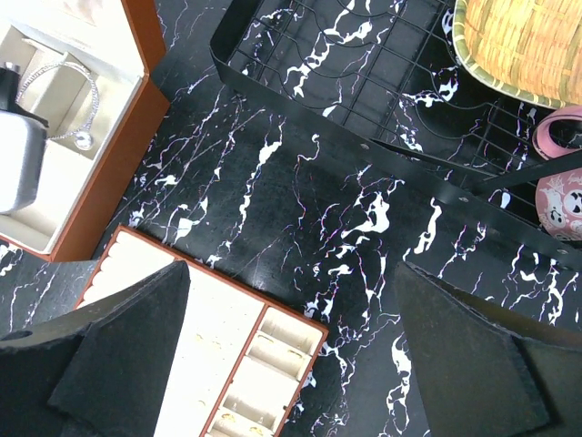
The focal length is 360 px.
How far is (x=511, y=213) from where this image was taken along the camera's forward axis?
0.348 metres

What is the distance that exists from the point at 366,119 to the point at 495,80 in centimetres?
11.5

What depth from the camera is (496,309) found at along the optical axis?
0.092 metres

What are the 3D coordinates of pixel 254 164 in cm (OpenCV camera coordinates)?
(-4.0, -5.7, 35.2)

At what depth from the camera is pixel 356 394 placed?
33.7 centimetres

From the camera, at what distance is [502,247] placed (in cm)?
35.2

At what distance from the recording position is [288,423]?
333 mm

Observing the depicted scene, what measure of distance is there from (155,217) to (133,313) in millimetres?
265

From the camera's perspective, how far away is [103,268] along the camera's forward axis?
31.9 centimetres

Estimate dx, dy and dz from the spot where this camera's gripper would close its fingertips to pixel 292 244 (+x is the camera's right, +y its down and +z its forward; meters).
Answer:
(0.000, 0.002, 0.198)

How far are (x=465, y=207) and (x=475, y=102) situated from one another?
120mm

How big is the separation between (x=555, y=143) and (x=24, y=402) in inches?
16.88

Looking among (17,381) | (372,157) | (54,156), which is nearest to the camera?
(17,381)

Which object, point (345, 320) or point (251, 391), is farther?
point (345, 320)

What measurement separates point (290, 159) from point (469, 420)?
0.960 ft

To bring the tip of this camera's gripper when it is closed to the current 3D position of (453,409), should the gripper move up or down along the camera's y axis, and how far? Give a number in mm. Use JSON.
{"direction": "down", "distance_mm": 31}

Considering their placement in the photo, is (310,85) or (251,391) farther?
(310,85)

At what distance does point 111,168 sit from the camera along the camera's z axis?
0.305 m

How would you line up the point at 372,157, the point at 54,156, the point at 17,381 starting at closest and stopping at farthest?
the point at 17,381 → the point at 372,157 → the point at 54,156

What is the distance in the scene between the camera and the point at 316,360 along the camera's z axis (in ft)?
1.112

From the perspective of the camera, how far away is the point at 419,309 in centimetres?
12.0

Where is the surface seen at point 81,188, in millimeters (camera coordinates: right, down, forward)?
(-172, -27, 284)

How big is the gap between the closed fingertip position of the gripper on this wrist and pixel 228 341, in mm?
196

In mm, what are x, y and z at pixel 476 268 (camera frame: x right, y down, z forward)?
(179, 45, 350)

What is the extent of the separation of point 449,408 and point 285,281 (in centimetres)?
25.2

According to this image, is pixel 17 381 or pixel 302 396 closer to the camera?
pixel 17 381

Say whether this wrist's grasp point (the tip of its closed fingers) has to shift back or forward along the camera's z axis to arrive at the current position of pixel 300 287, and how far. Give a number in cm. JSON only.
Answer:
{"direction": "forward", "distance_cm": 19.5}
